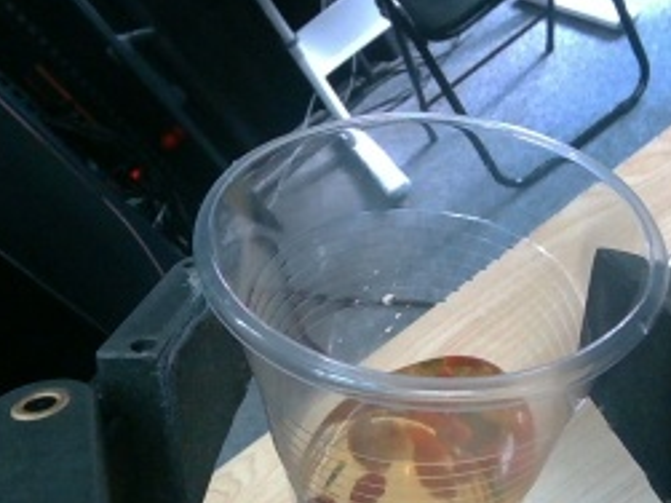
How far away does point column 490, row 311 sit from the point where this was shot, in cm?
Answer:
13.6 cm.
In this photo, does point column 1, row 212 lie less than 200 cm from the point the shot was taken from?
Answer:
Yes.
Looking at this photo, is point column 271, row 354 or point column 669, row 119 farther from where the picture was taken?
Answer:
Point column 669, row 119.
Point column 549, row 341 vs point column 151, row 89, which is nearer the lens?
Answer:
Point column 549, row 341.
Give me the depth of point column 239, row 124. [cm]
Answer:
193.2 cm.
